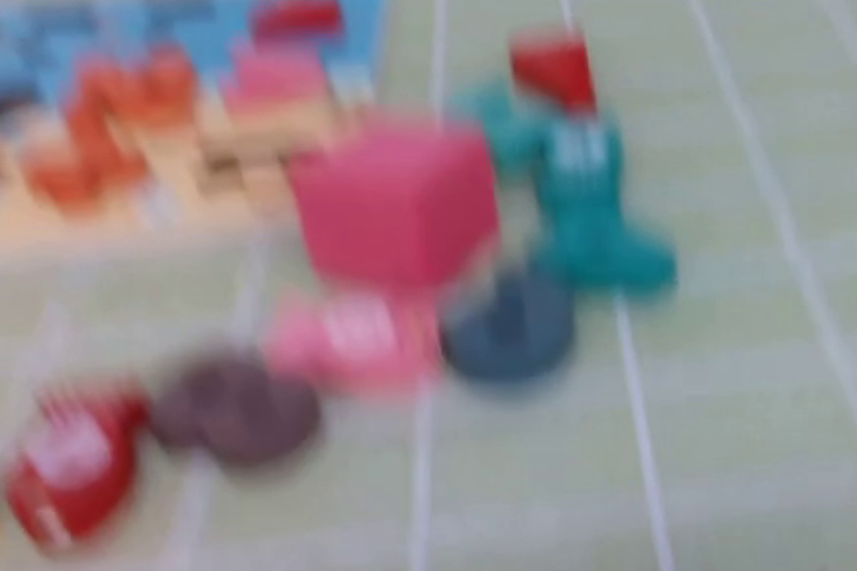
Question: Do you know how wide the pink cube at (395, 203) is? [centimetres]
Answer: 5.2

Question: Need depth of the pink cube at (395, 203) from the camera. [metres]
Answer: 0.294

